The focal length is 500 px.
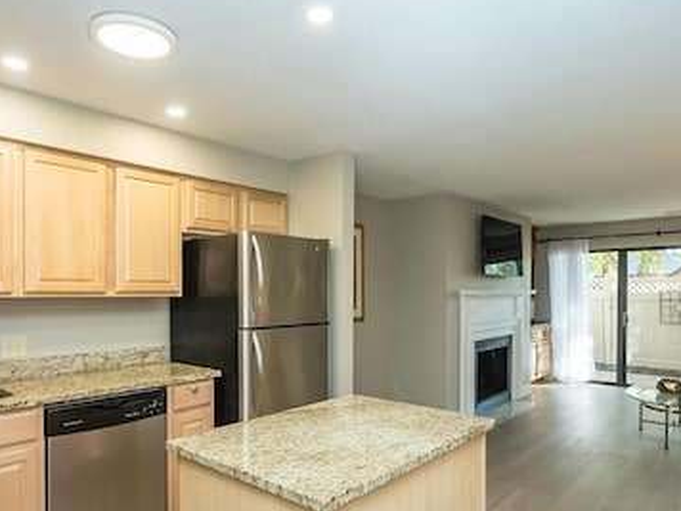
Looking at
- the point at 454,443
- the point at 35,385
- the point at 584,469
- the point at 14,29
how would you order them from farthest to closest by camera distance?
the point at 584,469 > the point at 35,385 > the point at 14,29 > the point at 454,443

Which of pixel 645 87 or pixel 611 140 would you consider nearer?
pixel 645 87

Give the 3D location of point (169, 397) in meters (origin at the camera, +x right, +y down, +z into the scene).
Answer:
(-0.97, 0.80, 2.71)

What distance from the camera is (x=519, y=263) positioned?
21.3 feet

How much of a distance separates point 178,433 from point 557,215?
5940 millimetres

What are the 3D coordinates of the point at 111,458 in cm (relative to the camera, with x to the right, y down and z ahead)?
(-118, 104, 243)

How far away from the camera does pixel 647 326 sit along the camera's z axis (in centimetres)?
743

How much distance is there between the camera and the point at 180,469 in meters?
1.47

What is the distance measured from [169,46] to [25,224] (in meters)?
1.23

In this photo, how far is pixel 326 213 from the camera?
3720 millimetres

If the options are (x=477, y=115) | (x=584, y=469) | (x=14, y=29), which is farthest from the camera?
(x=584, y=469)

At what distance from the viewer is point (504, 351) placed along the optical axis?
249 inches

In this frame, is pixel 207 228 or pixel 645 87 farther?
pixel 207 228

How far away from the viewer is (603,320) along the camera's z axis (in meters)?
7.73

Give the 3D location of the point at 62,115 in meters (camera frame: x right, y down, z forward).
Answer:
(-1.52, -0.75, 2.70)

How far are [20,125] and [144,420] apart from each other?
165cm

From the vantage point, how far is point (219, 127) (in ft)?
10.3

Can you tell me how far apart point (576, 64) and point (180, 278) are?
2.45 metres

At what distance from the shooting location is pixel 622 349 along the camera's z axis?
7527mm

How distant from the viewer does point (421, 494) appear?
1501 mm

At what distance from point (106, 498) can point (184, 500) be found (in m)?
1.27

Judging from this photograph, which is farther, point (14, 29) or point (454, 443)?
point (14, 29)

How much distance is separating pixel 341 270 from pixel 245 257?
0.89 metres
